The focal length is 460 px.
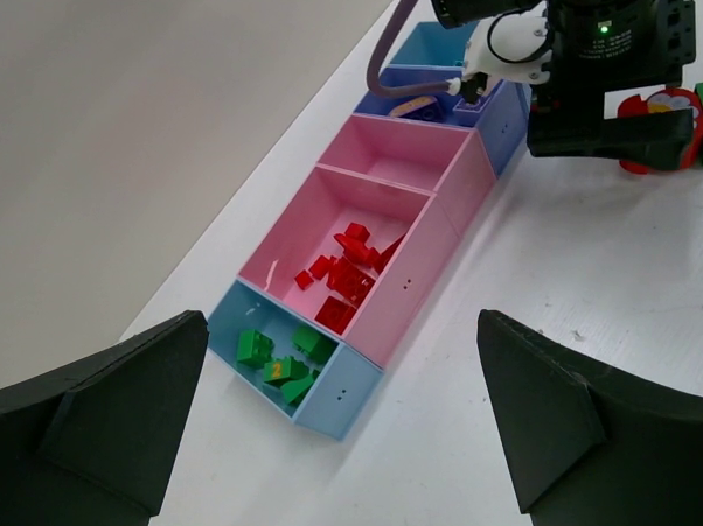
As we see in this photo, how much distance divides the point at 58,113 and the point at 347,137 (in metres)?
0.32

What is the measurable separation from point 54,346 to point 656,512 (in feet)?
2.25

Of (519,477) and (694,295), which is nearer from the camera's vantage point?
(519,477)

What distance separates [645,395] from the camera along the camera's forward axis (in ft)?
0.25

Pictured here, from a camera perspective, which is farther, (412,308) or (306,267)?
(306,267)

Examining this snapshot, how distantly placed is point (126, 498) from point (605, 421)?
0.10m

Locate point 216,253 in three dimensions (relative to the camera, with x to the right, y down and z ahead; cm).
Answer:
(-18.7, -1.3, 63.6)

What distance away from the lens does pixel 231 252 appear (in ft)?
2.03

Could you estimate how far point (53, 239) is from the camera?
0.55 m

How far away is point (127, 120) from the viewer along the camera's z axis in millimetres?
552

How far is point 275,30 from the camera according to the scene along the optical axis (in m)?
0.64

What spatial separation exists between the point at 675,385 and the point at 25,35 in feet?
2.13

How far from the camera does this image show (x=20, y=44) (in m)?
0.46

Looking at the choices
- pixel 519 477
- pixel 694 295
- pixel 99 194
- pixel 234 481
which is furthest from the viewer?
pixel 99 194

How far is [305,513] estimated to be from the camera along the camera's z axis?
0.38 meters

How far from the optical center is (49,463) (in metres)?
0.08

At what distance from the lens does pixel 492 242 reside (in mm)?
429

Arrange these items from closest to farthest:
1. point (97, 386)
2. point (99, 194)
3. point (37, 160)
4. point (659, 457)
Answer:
point (659, 457) < point (97, 386) < point (37, 160) < point (99, 194)

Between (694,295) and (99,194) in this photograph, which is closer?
(694,295)

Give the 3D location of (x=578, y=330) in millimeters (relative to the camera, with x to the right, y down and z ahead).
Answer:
(177, 53, 351)

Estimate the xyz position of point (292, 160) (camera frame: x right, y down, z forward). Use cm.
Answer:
(-8.4, -14.7, 65.8)

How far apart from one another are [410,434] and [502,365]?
27.6cm

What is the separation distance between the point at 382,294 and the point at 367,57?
465mm
